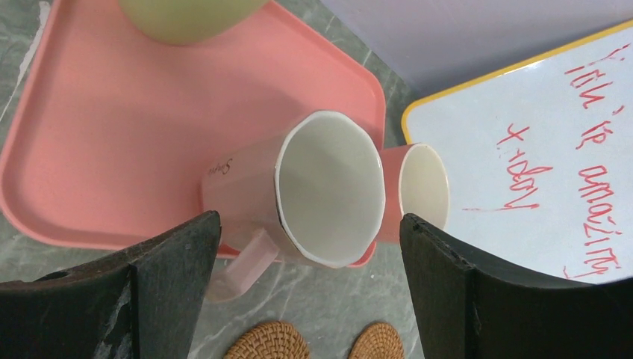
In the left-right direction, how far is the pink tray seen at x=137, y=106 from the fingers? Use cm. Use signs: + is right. -11.4
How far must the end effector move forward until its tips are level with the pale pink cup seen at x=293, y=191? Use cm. 5.4
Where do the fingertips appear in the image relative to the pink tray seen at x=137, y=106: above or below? Below
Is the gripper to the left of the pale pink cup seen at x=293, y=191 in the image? No
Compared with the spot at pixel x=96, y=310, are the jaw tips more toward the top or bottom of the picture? Top
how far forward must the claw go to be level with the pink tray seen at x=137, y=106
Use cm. 8.8
